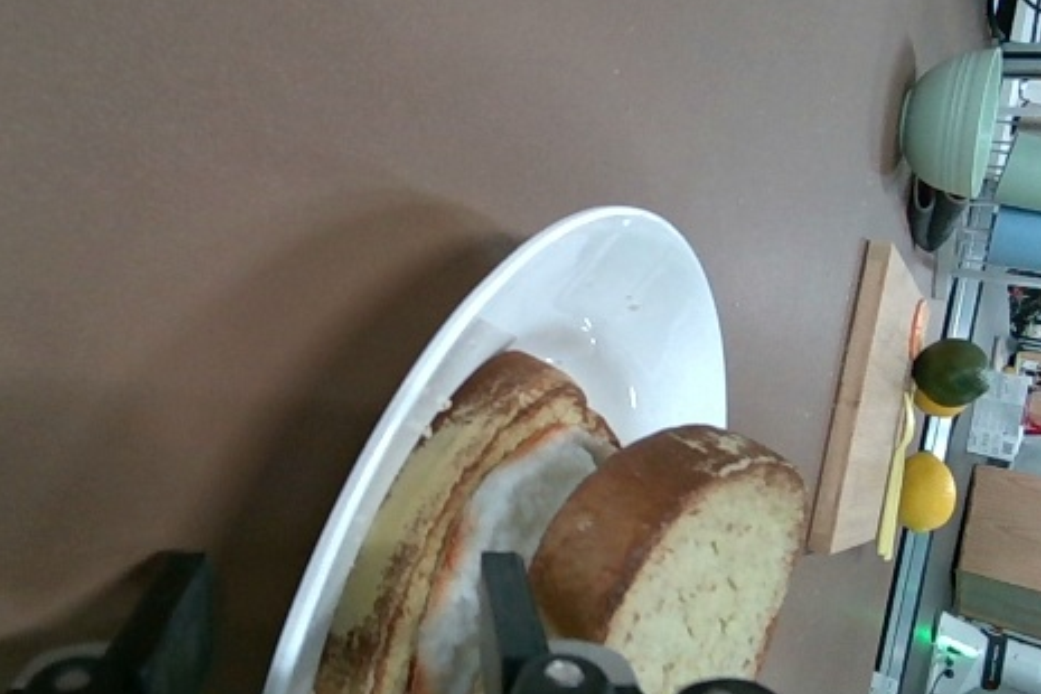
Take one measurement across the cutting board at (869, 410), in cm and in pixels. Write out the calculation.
Real size ~ 23.7 cm
Opposite edges: (841, 550), (901, 256)
Size in pixels = sqrt((901 - 841)**2 + (550 - 256)**2) = 300 px
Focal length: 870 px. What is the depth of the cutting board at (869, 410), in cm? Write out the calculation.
Depth = focal length * real size / size in pixels = 870 * 23.7 / 300 = 68.7 cm
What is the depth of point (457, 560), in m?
0.182
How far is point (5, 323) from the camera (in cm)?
12.3
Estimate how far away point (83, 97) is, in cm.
12.8
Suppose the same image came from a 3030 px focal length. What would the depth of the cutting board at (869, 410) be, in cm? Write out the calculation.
Depth = focal length * real size / size in pixels = 3030 * 23.7 / 300 = 239.4 cm
